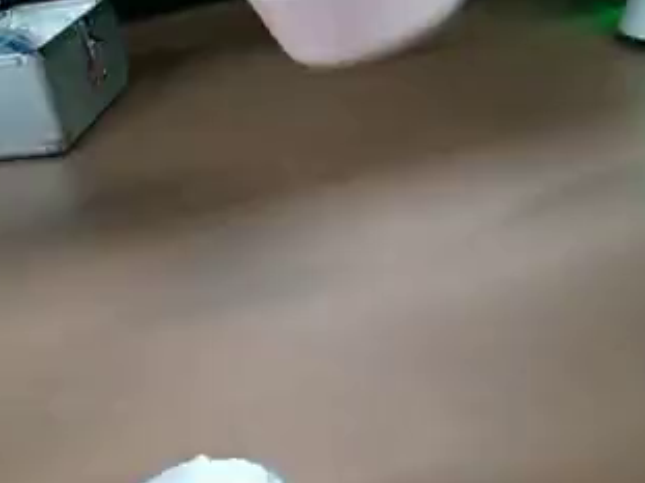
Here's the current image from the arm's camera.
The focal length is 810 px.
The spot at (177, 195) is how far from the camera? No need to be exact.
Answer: 0.79 meters
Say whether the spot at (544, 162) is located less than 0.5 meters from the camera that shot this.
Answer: no
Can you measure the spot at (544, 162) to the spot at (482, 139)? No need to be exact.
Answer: 0.08 meters
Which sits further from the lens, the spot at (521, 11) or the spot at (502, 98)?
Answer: the spot at (521, 11)
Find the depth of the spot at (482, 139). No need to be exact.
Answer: 0.81 meters
